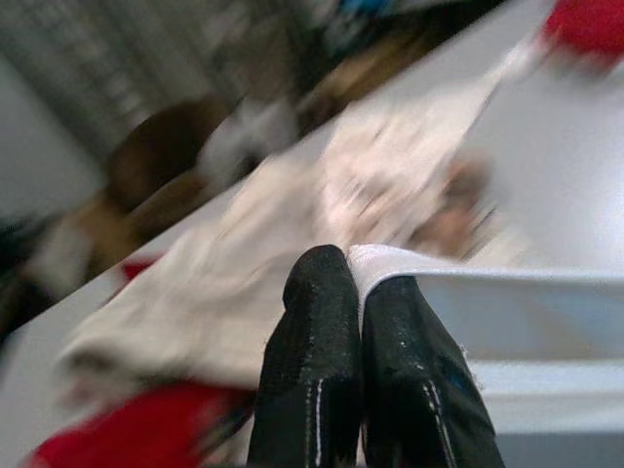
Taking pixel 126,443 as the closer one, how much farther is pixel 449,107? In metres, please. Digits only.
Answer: 0.347
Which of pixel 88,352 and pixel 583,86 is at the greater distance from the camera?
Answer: pixel 583,86
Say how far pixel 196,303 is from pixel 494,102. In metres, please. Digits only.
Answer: 0.534
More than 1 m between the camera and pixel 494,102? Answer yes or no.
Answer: No
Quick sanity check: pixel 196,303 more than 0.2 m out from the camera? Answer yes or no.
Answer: Yes
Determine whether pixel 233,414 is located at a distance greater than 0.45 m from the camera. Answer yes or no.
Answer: No
